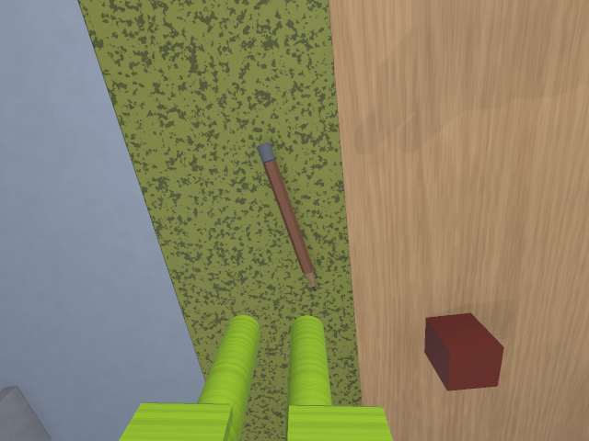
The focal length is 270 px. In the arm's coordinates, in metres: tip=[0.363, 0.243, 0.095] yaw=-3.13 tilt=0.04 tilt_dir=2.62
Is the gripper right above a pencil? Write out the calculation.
Pencil: at (286, 210)
Going straight down, the gripper lands at: (284, 229)
Gap right in the picture ~ 0.002 m
Gap up in the picture ~ 0.017 m
Picture right, in the arm's axes = (cos(yaw), sin(yaw)) = (cos(-3.13), sin(-3.13)) = (-1.000, -0.012)
Picture up, in the arm's axes = (-sin(yaw), cos(yaw)) = (0.012, -1.000)
Move = gap right * picture right + gap up * picture up = 0.002 * (-1.000, -0.012) + 0.017 * (0.012, -1.000) = (-0.002, -0.017) m
Target = tip + move = (0.363, 0.243) + (-0.002, -0.017) = (0.361, 0.226) m
Distance to move = sqrt((-0.002)**2 + (-0.017)**2) = 0.017 m
Lined up (within 0.02 m)? 0.017 < 0.02, so yes
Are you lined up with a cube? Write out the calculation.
Cube: at (463, 352)
Going straight down, the gripper lands at: (284, 229)
Gap right in the picture ~ 0.127 m
Gap up in the picture ~ -0.081 m
Picture right, in the arm's axes = (cos(yaw), sin(yaw)) = (cos(-3.13), sin(-3.13)) = (-1.000, -0.012)
Picture up, in the arm's axes = (-sin(yaw), cos(yaw)) = (0.012, -1.000)
Move = gap right * picture right + gap up * picture up = 0.127 * (-1.000, -0.012) + (-0.081) * (0.012, -1.000) = (-0.128, 0.079) m
Target = tip + move = (0.363, 0.243) + (-0.128, 0.079) = (0.235, 0.322) m
Distance to move = sqrt((-0.128)**2 + 0.079**2) = 0.150 m
Lined up (within 0.02 m)? 0.150 >= 0.02, so no
